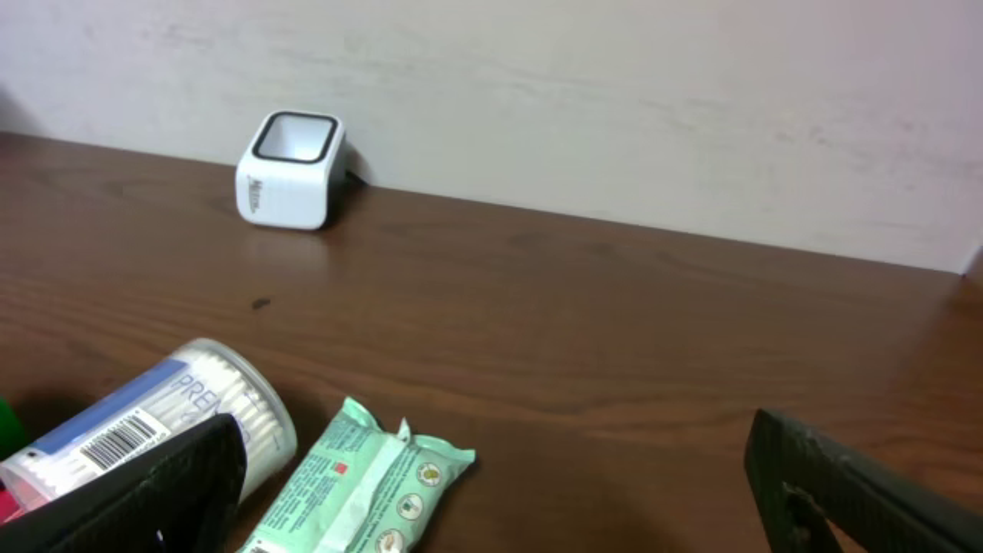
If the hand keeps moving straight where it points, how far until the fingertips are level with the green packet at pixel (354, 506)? 92 mm.
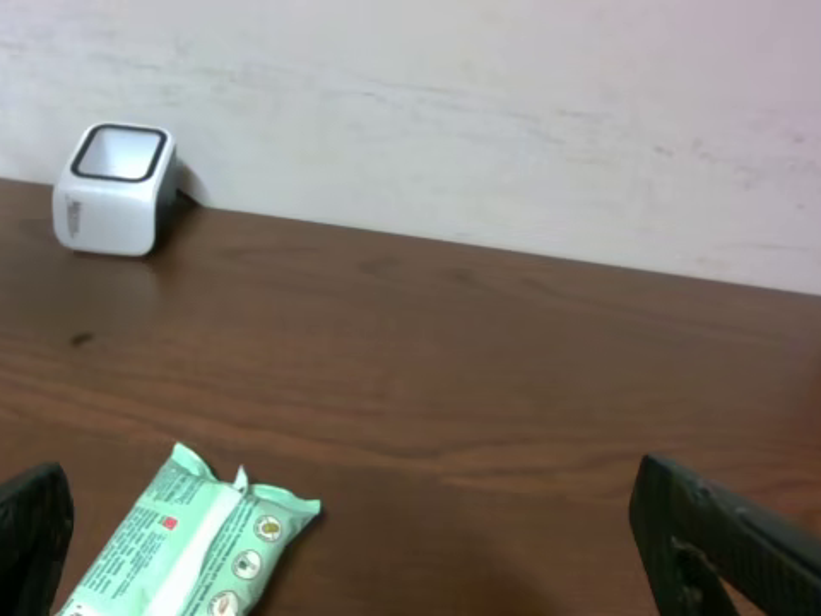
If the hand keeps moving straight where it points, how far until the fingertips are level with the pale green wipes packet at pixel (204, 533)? 102 mm.
